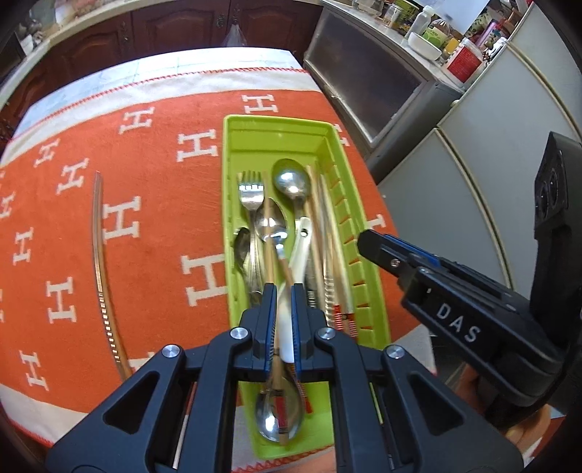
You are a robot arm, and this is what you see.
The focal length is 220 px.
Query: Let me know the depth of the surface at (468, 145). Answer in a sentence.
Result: Relative to the camera, the surface at (468, 145) sits at a depth of 14.6 inches.
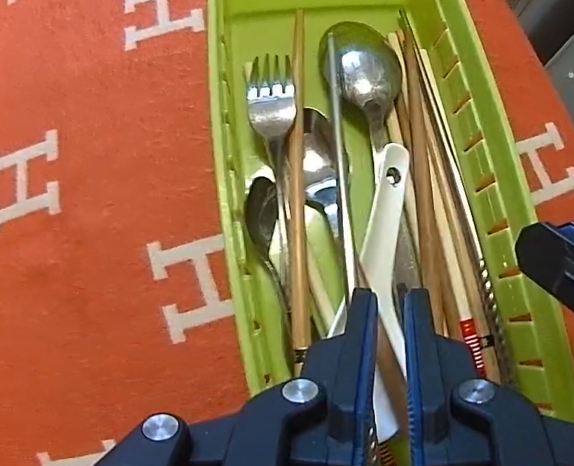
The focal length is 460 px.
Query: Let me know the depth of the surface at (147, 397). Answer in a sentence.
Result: Relative to the camera, the surface at (147, 397) sits at a depth of 7.4 inches.
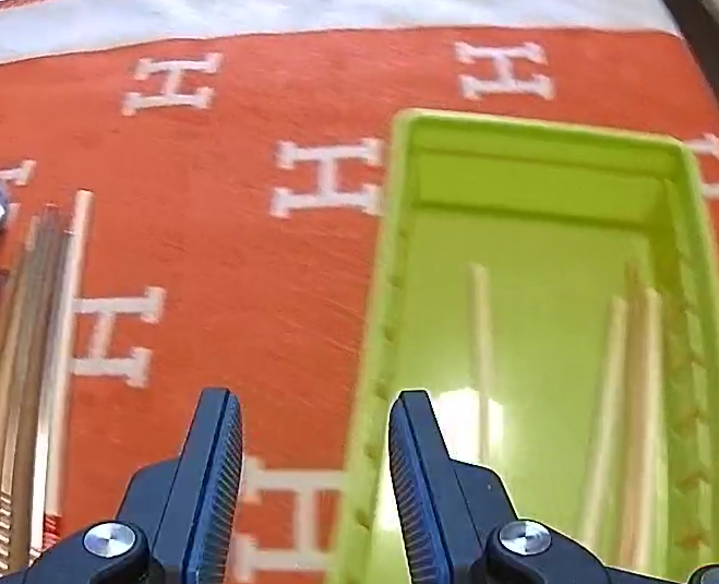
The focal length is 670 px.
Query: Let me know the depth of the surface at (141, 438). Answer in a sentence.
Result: Relative to the camera, the surface at (141, 438) sits at a depth of 9.2 inches.
